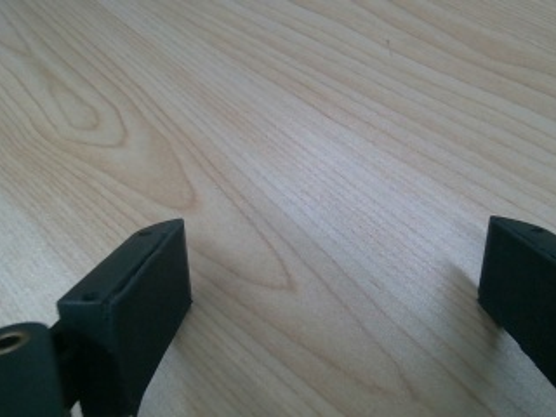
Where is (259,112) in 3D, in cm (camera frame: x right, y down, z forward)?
(-0.6, -3.5, 13.7)

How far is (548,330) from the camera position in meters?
0.065

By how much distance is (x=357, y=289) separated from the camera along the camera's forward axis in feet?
0.338

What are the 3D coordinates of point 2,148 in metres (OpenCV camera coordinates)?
(-0.094, -0.021, 0.135)

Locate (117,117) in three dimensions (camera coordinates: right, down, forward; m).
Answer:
(-0.057, -0.033, 0.139)

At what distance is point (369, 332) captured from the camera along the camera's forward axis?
0.097m

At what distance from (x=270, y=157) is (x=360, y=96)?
0.140 feet

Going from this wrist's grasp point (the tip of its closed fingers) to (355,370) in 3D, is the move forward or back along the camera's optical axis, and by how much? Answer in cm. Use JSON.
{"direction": "back", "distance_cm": 1.9}

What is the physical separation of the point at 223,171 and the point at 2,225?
6.8cm

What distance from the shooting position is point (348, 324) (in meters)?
0.098

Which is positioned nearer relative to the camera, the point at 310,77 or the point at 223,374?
the point at 223,374

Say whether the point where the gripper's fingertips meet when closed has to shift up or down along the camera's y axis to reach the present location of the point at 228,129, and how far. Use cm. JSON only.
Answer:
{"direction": "up", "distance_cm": 3.4}

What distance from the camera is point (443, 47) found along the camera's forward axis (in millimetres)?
149

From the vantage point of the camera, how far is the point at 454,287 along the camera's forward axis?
0.333 ft

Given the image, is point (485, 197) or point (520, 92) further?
point (520, 92)

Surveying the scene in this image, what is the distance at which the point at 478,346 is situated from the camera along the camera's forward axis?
0.093 m

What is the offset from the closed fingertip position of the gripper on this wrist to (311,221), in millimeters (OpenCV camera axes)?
(-6, -3, 2)

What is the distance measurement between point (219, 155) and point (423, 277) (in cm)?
7.5

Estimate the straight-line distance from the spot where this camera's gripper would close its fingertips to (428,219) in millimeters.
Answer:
30

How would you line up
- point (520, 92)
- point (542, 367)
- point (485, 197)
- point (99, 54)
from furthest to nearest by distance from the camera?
point (99, 54), point (520, 92), point (485, 197), point (542, 367)

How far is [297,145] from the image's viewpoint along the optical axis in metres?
0.128

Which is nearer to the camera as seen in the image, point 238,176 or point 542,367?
point 542,367

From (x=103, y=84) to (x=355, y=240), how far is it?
0.112 m

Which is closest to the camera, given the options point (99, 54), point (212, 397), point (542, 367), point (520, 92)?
point (542, 367)

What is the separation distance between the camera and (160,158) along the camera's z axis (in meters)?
0.129

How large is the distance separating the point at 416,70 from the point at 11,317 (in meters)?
0.155

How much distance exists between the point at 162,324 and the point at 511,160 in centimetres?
11.7
